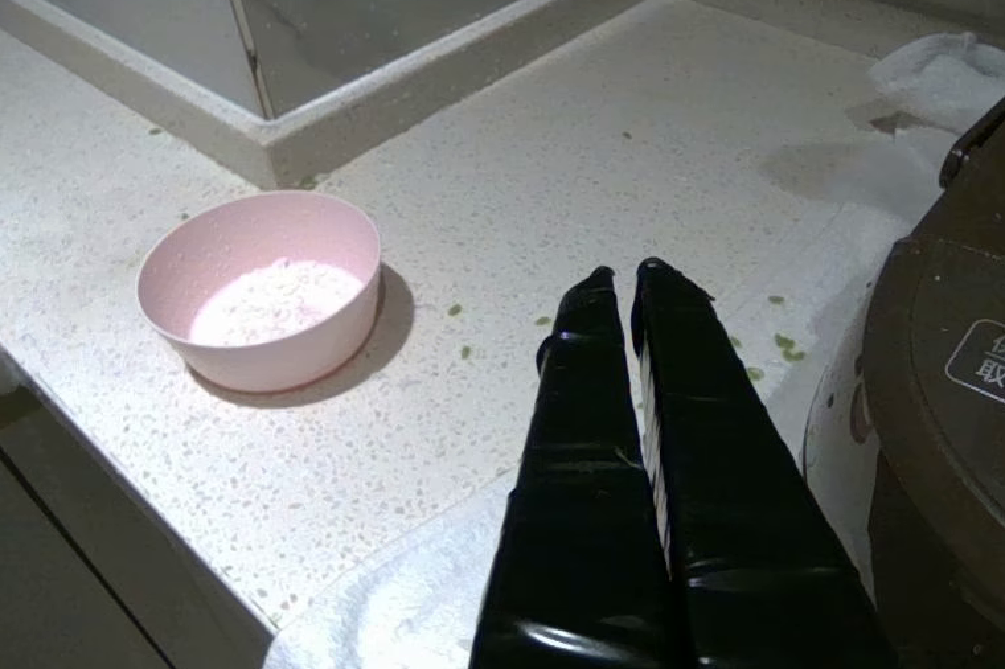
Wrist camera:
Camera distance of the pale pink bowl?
0.475 m
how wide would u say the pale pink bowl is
0.122 m
